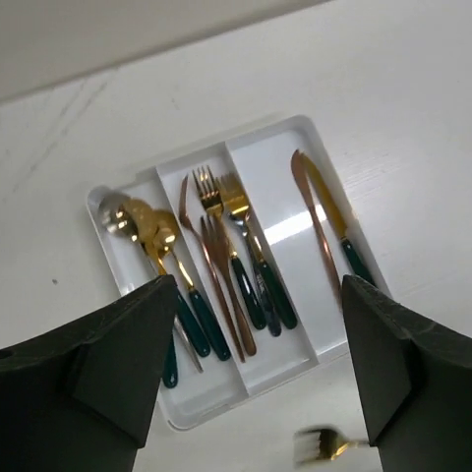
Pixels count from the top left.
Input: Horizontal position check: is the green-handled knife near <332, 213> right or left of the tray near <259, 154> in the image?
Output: Right.
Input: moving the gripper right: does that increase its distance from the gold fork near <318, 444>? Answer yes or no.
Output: No.
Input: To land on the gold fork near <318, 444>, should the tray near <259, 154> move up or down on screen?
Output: Down.
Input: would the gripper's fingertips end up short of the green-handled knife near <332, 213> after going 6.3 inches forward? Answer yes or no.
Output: Yes.
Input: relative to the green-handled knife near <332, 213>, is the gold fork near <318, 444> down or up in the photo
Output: Down.
